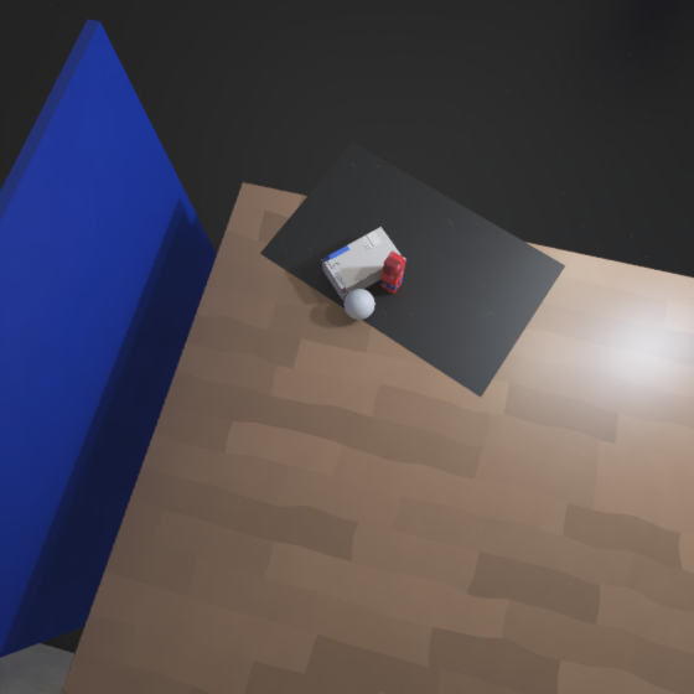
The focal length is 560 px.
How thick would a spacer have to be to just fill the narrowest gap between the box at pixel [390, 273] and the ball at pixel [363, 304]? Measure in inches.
1.4
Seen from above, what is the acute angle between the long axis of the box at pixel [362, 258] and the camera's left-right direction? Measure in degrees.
31
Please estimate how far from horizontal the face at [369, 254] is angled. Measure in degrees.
0
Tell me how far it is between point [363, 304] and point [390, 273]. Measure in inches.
2.9
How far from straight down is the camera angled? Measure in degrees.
18
